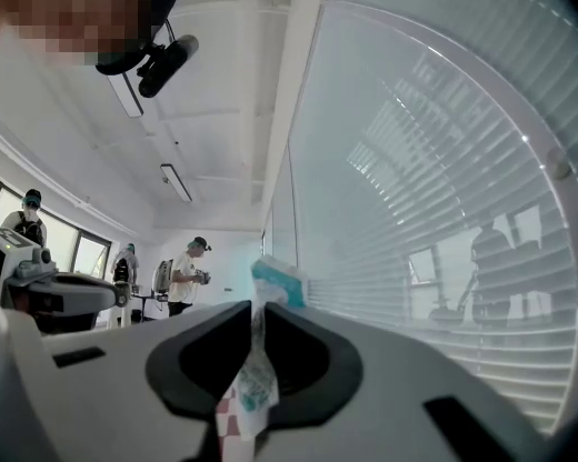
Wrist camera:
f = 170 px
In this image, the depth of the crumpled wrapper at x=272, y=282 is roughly 0.117 meters.
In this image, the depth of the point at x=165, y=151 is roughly 2.375 meters.
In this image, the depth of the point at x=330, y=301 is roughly 0.676 meters.
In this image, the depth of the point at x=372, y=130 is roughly 0.415 meters.
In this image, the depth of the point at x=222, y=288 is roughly 3.865 meters.
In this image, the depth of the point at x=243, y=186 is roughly 4.040 meters.
